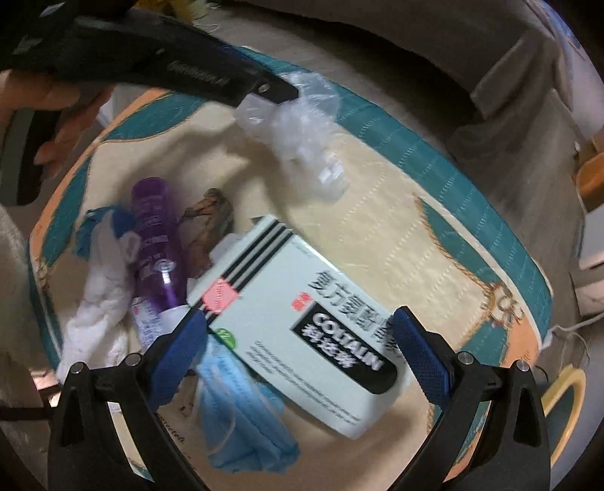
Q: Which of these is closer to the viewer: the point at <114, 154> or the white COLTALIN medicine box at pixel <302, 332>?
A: The white COLTALIN medicine box at pixel <302, 332>.
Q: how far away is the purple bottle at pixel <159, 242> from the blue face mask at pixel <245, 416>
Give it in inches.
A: 4.1 in.
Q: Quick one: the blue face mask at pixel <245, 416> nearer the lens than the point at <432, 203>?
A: Yep.
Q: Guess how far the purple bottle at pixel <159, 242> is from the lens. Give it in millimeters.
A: 107 mm.
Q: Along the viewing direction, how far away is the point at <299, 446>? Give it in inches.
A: 3.9 in.
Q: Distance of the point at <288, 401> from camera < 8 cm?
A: Nope.
